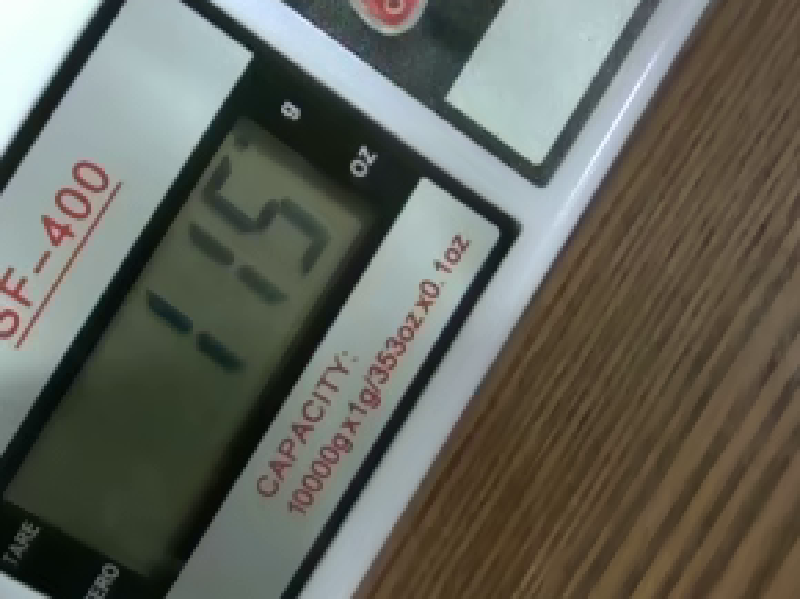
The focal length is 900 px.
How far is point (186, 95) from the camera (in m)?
0.102
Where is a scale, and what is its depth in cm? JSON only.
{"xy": [62, 266], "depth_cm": 10.1}
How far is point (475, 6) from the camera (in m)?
0.108
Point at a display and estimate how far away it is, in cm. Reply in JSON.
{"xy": [128, 456], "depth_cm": 10.4}
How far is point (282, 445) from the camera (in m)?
0.107
